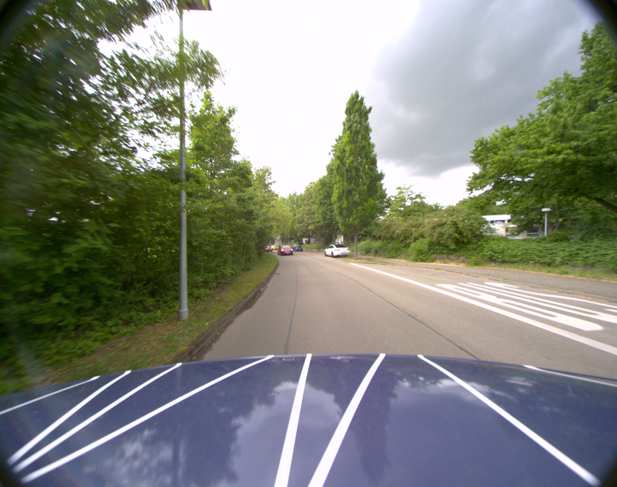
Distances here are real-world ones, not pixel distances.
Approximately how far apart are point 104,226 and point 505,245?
15156 mm

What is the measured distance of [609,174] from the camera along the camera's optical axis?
8.47 m

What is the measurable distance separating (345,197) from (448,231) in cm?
771

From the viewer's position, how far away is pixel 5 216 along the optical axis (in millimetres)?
1884

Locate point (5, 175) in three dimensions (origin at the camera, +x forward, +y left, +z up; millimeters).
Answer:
(1588, 2228, 513)

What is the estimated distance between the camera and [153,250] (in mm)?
3689

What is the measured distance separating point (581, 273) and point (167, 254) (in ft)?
44.8

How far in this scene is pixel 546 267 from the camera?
9.51 meters

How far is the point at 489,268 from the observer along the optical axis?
433 inches

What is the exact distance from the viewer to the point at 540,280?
7.90 meters

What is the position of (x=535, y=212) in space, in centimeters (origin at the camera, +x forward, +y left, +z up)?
(4734, -4930, 730)

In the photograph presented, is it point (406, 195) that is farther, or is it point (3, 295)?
point (406, 195)

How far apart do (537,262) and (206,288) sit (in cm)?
1367

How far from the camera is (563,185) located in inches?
374

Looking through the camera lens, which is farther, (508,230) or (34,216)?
(508,230)

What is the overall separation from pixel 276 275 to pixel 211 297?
21.8 feet

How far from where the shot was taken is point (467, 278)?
9.22m

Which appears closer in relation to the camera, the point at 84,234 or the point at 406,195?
the point at 84,234

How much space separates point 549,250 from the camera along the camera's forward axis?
378 inches

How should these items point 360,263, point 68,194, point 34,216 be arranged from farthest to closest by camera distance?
point 360,263 > point 68,194 > point 34,216

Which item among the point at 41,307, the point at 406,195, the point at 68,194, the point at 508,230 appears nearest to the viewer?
the point at 68,194

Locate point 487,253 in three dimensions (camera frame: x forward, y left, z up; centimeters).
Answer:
(1132, -929, -40)

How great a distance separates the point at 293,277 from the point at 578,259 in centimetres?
1189
